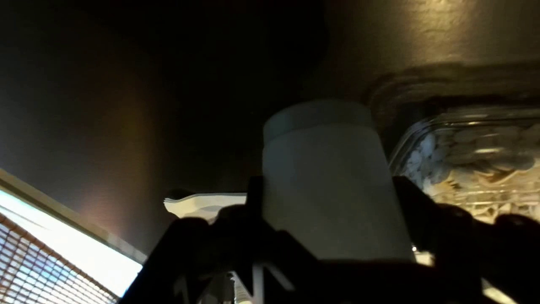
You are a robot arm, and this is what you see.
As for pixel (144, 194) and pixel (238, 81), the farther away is pixel (144, 194).
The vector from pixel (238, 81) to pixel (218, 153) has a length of 10.0 cm.
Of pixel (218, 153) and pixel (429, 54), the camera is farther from pixel (218, 153).
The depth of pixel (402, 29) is 17.1 cm.
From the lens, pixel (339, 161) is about 13.5 cm away.
